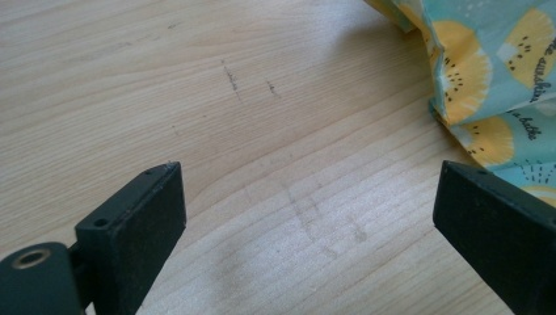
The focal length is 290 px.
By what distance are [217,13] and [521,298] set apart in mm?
234

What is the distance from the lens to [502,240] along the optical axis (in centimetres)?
6.9

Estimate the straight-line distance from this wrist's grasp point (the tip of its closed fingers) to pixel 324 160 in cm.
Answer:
4.3

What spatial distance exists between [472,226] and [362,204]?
63mm

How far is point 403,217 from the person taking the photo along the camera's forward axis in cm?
13.7

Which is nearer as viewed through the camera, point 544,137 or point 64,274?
point 64,274

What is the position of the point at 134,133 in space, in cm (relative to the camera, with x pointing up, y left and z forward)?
(1.5, 8.5, 16.8)

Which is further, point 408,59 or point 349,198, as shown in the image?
point 408,59

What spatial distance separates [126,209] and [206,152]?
94 millimetres

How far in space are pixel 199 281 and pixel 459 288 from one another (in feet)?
0.370

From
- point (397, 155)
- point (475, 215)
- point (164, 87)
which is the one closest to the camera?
point (475, 215)

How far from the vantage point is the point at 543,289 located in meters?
0.060

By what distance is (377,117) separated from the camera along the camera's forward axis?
0.165 meters

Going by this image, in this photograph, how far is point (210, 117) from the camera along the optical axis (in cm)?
17.1

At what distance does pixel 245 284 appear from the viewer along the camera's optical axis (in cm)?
12.6

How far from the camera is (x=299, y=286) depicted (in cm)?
12.4

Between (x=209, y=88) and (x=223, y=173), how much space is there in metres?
0.062

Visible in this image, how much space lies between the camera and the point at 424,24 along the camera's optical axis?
0.477ft

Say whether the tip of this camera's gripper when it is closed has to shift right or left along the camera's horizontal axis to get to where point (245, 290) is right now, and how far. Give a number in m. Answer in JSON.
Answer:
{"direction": "left", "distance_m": 0.024}

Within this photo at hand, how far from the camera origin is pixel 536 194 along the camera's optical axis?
0.436 ft

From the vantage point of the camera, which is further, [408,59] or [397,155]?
[408,59]

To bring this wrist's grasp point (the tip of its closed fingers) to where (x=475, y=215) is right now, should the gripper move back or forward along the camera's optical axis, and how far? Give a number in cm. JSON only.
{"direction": "back", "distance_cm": 3.6}

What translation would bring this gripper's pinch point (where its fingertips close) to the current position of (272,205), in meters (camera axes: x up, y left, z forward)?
(-0.016, 0.013, 0.029)

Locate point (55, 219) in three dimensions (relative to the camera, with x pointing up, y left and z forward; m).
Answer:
(-0.032, 0.114, 0.145)

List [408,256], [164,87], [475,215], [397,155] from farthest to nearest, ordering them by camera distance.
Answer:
1. [164,87]
2. [397,155]
3. [408,256]
4. [475,215]

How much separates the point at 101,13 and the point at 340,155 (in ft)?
0.725

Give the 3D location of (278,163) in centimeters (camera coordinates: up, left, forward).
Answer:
(-0.3, 0.0, 15.4)
